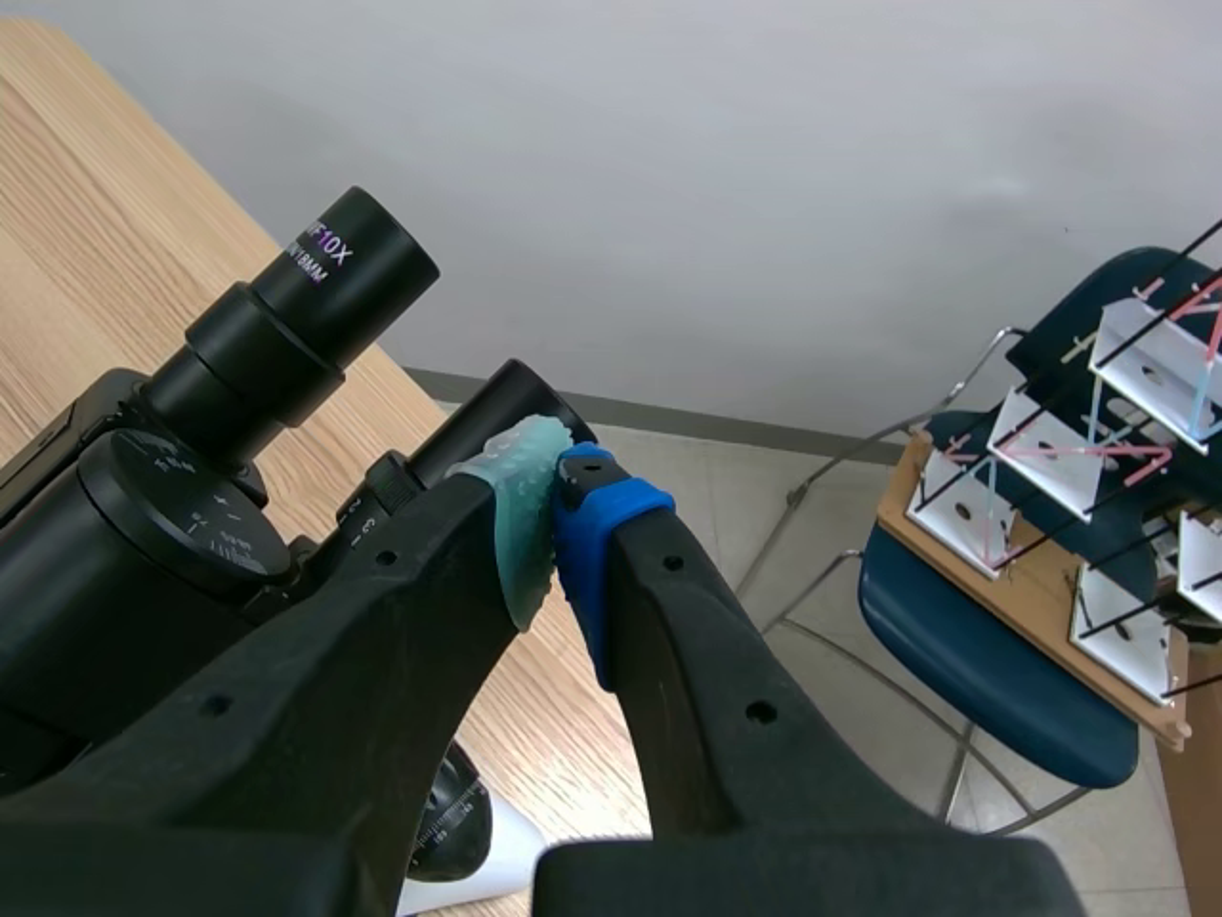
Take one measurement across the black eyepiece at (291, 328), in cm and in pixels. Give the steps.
Physical size ≈ 7.7 cm
Opposite edges: (181, 439), (396, 224)
Size in pixels = √((396 - 181)² + (439 - 224)²) = 304 px
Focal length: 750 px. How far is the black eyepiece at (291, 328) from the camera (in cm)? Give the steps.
Distance from the camera = focal length × physical size / size in pixels = 750 × 7.7 / 304 = 19.0 cm
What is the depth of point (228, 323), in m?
0.18
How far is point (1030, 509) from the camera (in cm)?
116.0
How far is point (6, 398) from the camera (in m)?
0.48
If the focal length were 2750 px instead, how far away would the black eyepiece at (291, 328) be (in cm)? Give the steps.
Distance from the camera = focal length × physical size / size in pixels = 2750 × 7.7 / 304 = 69.7 cm
